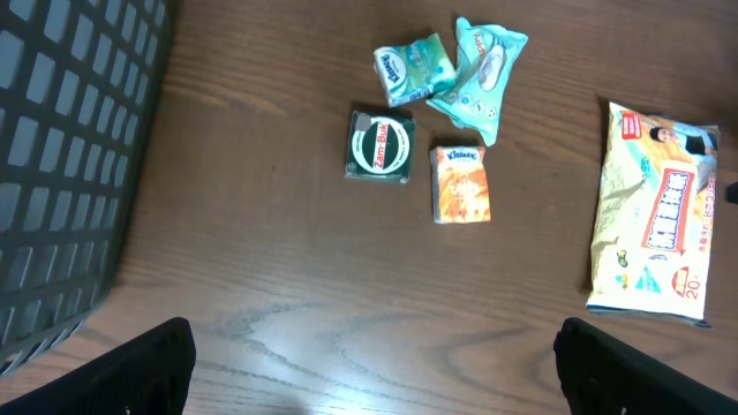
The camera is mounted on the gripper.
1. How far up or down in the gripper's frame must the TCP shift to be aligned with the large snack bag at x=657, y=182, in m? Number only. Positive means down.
0.071
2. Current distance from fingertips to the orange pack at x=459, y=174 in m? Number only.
0.282
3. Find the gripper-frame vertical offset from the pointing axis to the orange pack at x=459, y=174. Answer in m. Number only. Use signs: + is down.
0.056
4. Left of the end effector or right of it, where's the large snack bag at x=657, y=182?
right
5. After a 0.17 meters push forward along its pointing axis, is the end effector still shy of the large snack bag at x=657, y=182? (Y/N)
Y
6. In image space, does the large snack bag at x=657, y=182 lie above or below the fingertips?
above
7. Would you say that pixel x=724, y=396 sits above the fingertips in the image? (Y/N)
N
